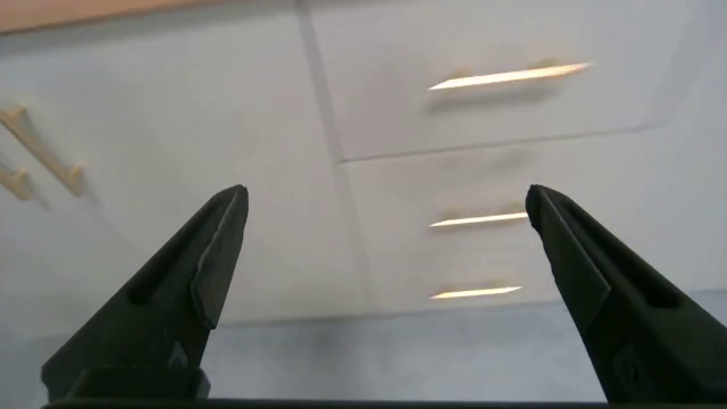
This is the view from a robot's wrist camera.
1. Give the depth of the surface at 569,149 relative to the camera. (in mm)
Roughly 499 mm.
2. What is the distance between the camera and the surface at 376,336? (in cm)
Roughly 87 cm.
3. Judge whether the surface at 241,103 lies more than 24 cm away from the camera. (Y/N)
Y.
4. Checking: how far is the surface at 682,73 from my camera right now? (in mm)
Roughly 424 mm.
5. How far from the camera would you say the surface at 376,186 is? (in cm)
Roughly 54 cm.
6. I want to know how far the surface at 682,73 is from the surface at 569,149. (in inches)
Roughly 5 in.
